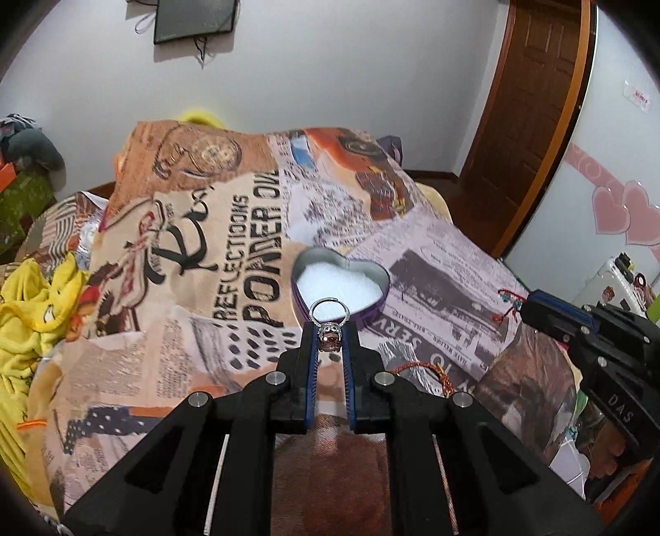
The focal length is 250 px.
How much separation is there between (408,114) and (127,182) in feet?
5.505

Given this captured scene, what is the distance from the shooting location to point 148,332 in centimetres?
16.0

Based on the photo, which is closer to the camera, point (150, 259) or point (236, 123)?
point (150, 259)

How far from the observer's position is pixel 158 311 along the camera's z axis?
197 millimetres

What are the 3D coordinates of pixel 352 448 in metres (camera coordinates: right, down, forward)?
(0.015, 0.128, 0.143)

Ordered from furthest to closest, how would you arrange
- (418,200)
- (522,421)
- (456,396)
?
1. (418,200)
2. (522,421)
3. (456,396)

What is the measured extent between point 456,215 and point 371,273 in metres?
1.687

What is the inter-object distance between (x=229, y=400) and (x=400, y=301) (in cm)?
23.2

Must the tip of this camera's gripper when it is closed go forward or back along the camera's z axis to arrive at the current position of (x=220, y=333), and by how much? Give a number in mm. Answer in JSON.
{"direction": "forward", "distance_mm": 57}

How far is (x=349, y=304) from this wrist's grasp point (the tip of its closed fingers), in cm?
11.0

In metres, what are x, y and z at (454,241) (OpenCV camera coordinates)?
(0.198, -0.039, 0.373)

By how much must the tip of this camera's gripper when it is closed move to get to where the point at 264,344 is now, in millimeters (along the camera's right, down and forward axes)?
(-57, 33, 77)

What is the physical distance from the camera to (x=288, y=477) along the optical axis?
4.61 inches

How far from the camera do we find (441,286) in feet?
0.965

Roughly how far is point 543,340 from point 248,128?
148.1 cm

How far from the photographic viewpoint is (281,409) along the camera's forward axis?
0.068 metres

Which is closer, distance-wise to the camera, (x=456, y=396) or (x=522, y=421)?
(x=456, y=396)

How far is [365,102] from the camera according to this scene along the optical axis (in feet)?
4.319

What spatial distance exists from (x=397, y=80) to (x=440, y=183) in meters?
1.025

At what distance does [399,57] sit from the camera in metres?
1.124

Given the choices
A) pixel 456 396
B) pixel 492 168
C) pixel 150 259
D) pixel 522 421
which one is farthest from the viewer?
pixel 492 168

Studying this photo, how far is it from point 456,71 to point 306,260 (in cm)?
196.3

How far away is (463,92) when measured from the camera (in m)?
1.422

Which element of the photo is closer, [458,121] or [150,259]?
[150,259]

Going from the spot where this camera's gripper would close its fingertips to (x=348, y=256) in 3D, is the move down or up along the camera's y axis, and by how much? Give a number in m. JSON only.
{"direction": "up", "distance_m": 0.047}

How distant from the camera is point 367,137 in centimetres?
74.5

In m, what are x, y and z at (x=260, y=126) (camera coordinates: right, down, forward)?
(-0.388, -0.770, 1.214)
